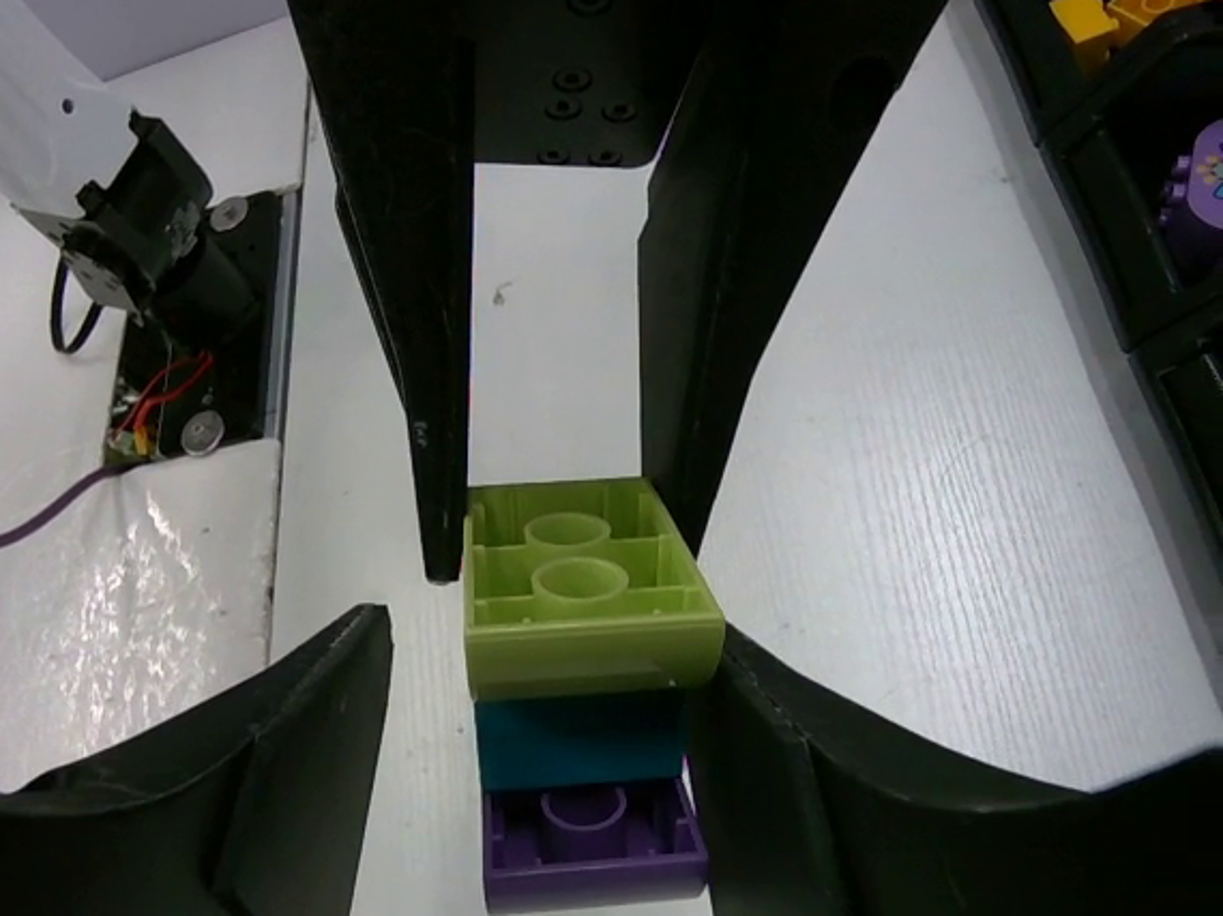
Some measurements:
- Tell me the width of the lime green brick in the real world.
A: 3.2 cm
B: 7.3 cm
C: 11.1 cm
D: 4.8 cm
- A
- How far away does the lime green brick sit from the point where this was shot?
A: 7.9 cm
B: 11.8 cm
C: 5.2 cm
D: 3.5 cm
- B
